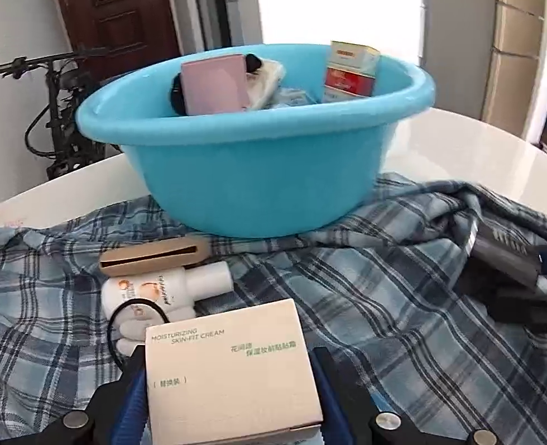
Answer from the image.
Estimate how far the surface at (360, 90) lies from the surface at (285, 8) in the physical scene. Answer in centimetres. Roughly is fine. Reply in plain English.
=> The straight-line distance between the surface at (285, 8) and the surface at (360, 90) is 129 centimetres.
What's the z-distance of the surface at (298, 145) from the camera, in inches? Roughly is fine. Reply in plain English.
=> From the viewpoint of this photo, the surface at (298, 145) is 8 inches away.
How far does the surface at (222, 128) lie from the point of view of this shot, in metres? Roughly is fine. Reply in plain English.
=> The distance between the lens and the surface at (222, 128) is 0.16 metres.
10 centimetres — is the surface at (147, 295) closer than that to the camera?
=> Nope.
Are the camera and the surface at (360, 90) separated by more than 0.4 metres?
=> Nope.
